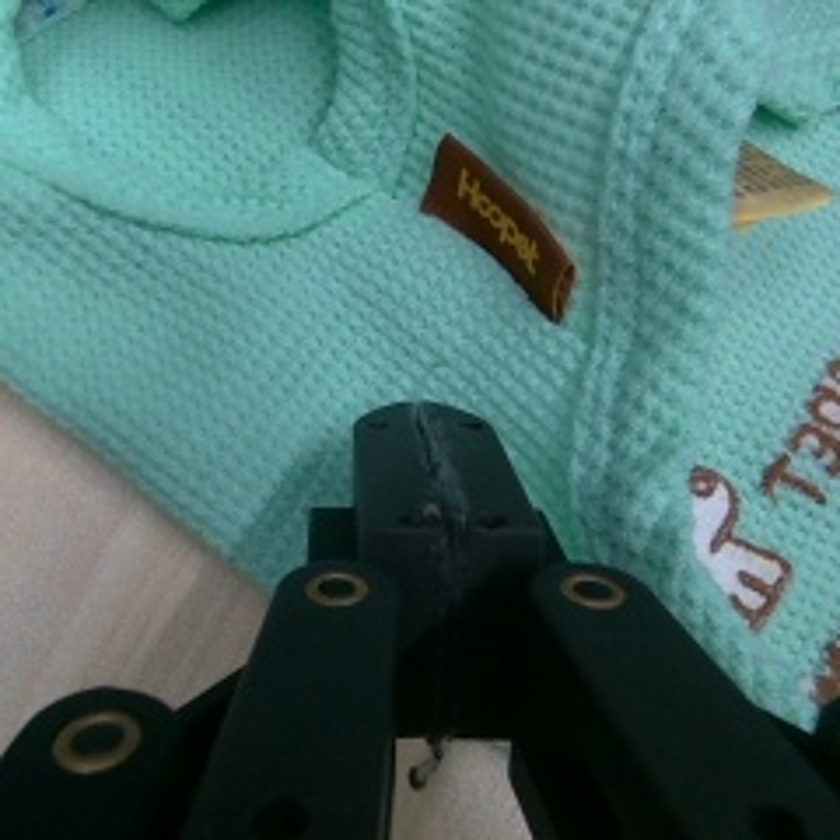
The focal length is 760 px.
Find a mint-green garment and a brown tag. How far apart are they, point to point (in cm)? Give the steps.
Mint-green garment: pixel (120, 183), depth ≈ 12.2 cm
Brown tag: pixel (470, 201), depth ≈ 11.3 cm
Gap in the image plane ≈ 5.5 cm
Depth gap = 12.2 - 11.3 = 0.9 cm
Straight-line distance = √(gap in the image plane² + depth gap²) = √(5.5² + 0.9²) = 5.6 cm
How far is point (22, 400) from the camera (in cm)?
11.6
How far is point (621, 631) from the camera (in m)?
0.064
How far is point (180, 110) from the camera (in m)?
0.132
